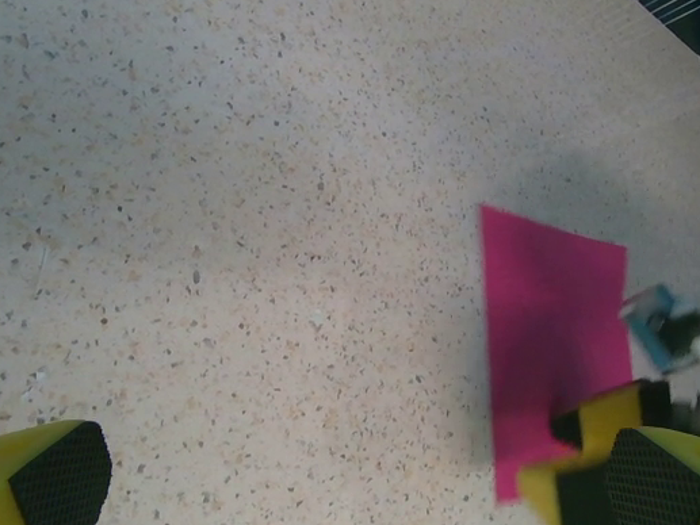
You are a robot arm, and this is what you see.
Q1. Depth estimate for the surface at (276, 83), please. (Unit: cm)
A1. 27.4

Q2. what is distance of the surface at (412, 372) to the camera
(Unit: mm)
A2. 292

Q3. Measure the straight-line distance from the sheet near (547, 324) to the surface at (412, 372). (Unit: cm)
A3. 14.1

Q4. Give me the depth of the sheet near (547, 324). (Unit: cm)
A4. 38.1

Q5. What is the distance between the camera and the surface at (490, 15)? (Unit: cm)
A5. 41.6

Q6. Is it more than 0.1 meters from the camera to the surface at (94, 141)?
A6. Yep

